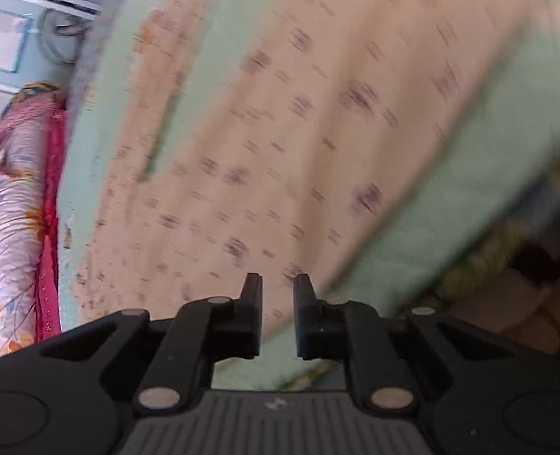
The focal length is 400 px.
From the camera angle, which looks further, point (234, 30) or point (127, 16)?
point (127, 16)

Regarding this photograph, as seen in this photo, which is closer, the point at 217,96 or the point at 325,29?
the point at 325,29

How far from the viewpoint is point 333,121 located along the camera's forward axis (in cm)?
20.5

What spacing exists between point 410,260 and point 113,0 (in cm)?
128.9

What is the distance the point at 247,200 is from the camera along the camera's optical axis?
260 millimetres

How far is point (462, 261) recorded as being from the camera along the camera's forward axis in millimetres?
147

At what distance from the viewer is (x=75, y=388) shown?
0.057 m

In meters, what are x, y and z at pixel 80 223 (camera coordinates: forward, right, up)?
(0.772, -0.424, 0.002)

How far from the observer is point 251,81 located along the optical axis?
273 mm

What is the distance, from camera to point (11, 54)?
2.015 m

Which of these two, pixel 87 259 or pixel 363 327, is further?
pixel 87 259

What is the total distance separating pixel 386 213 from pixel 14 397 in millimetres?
157

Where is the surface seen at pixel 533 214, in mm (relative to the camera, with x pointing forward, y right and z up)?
(126, 95, 3)

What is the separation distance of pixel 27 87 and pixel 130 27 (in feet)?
3.715

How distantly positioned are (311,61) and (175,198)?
0.181m

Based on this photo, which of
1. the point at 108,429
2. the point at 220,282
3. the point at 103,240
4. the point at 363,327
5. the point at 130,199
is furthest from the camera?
the point at 103,240

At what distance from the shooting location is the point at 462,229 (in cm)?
14.5

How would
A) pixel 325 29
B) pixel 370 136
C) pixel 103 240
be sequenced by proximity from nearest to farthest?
pixel 370 136 < pixel 325 29 < pixel 103 240

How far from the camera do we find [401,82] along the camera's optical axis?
0.171 m

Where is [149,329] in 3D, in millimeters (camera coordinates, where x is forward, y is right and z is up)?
(89, -31, -25)

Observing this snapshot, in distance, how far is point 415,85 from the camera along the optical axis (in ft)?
0.537

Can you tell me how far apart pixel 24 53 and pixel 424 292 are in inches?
111.68
